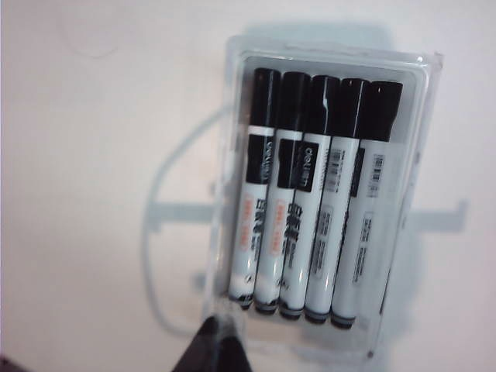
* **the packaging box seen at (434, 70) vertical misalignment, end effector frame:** up 1.3 in
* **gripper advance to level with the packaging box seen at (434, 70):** 5.5 in
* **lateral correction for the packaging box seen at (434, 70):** right
